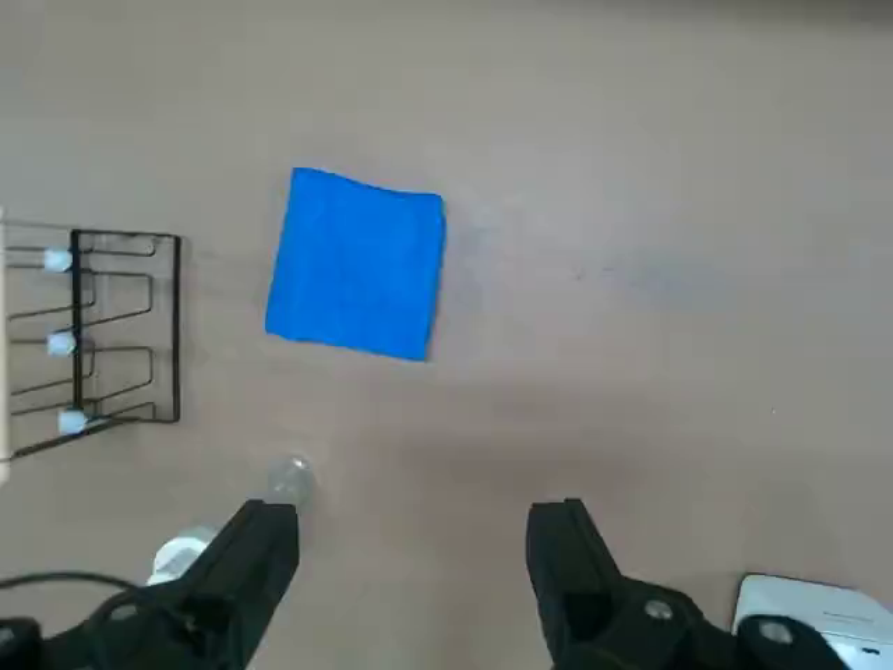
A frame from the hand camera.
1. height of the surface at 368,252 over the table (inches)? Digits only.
1.5
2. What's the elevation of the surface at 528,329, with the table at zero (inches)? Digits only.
0.0
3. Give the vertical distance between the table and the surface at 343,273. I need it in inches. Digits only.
1.6
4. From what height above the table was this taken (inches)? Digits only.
24.4
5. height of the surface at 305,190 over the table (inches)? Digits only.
1.6
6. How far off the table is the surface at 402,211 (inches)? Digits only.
1.2
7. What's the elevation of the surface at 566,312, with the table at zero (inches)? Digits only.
0.0
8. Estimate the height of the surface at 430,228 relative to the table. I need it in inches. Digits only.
1.2
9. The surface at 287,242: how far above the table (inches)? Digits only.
1.6
